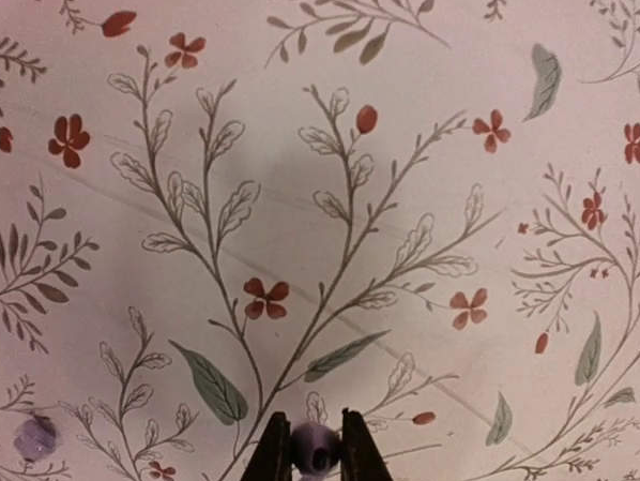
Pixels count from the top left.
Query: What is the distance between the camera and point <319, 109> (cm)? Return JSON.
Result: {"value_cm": 9.5}
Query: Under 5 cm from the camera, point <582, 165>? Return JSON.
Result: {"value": false}
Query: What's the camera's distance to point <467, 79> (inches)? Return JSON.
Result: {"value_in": 3.7}
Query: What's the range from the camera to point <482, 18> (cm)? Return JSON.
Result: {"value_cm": 9.1}
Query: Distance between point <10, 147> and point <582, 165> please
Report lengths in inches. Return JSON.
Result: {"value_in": 7.7}
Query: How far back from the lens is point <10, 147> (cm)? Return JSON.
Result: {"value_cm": 9.1}
